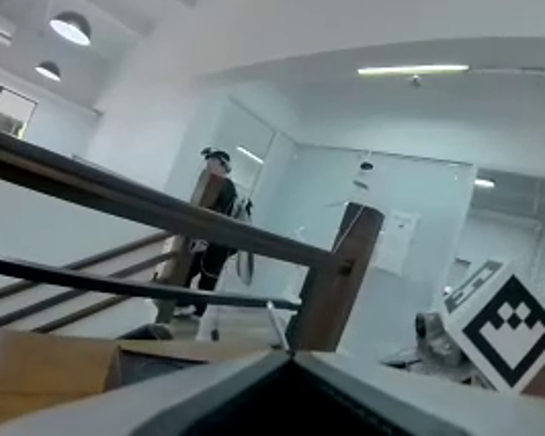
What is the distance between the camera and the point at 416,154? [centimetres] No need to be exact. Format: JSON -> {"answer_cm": 313}
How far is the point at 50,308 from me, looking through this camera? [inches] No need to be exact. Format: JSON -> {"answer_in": 71}
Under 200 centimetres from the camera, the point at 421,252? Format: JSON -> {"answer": false}
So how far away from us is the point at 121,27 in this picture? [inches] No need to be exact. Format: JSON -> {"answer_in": 166}
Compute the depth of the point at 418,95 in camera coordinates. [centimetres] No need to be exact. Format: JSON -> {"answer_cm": 323}
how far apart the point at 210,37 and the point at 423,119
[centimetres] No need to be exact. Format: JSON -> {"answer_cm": 248}
